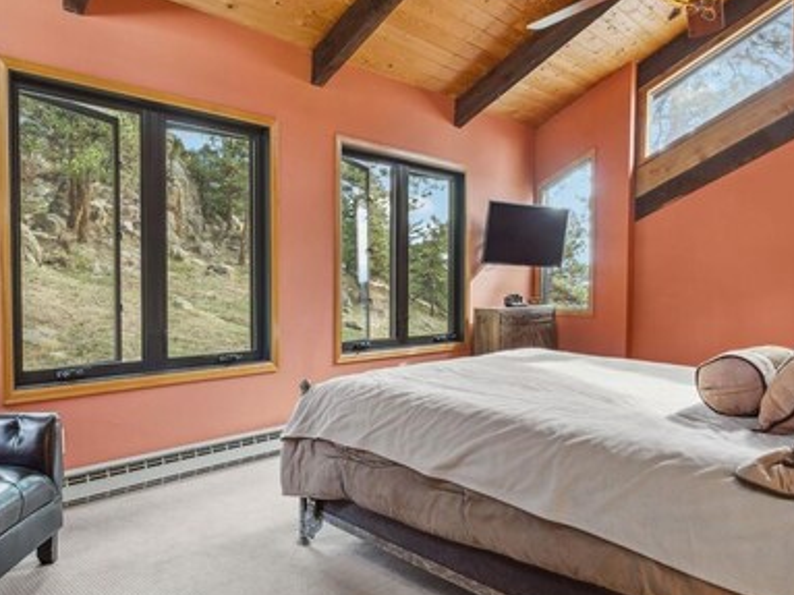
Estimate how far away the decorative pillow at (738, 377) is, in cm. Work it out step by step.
Endpoints: (698, 395), (793, 350)
Actual size ≈ 34.8 cm
Size in the image = √((793 − 698)² + (395 − 350)²) = 105 px
Focal length ≈ 550 px
Distance from the camera = focal length × actual size ÷ size in the image = 550 × 34.8 ÷ 105 = 182.3 cm
